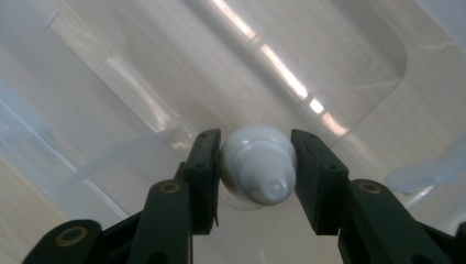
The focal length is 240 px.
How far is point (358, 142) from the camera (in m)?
0.182
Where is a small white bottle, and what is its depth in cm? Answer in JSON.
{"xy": [258, 169], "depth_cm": 7.8}
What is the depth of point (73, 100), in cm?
18.4
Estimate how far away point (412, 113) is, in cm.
17.8
